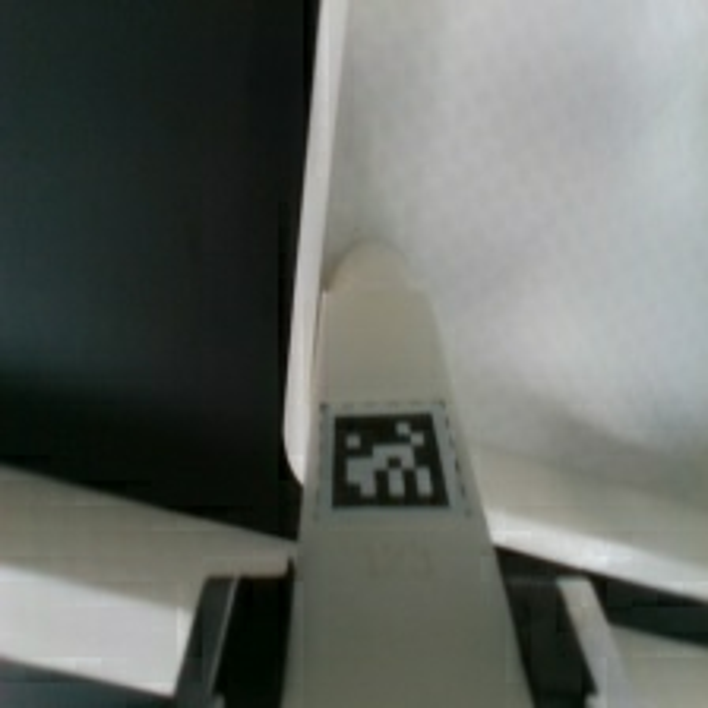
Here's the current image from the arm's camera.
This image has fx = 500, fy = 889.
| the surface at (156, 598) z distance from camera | 16.7 centimeters. |
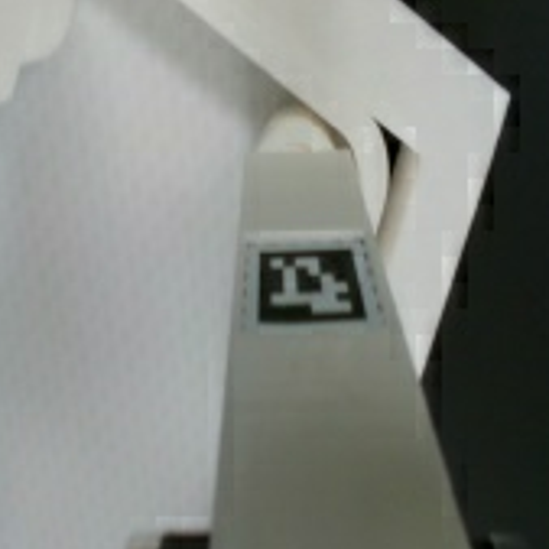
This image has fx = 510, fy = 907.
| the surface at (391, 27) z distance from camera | 15.4 centimeters. |
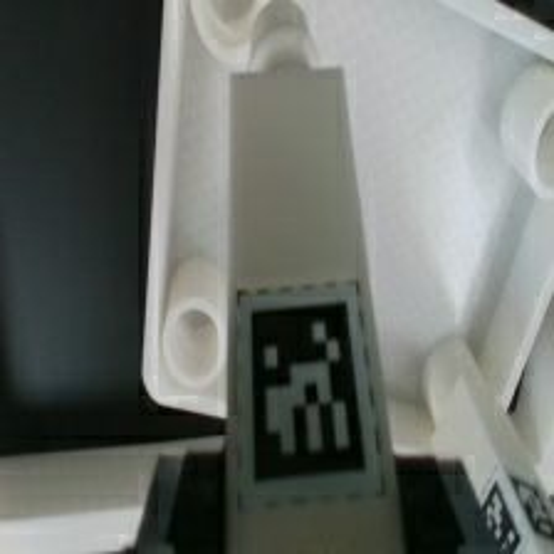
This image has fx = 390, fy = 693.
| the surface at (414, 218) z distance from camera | 22.6 centimeters. |
